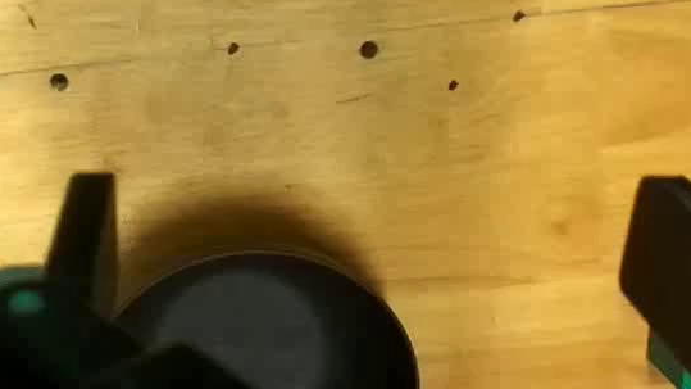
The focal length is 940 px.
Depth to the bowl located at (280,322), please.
0.536 metres
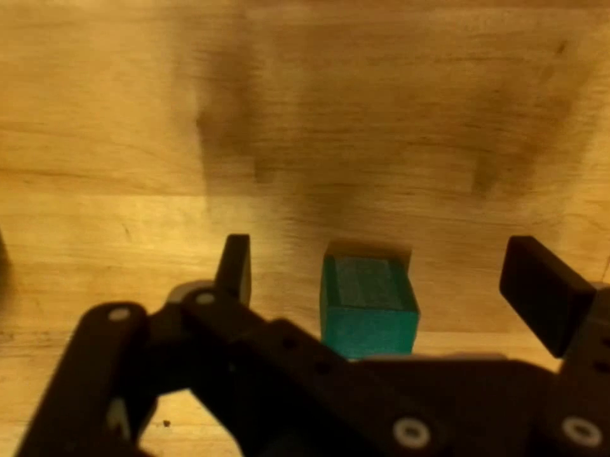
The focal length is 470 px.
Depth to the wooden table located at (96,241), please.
0.222 metres
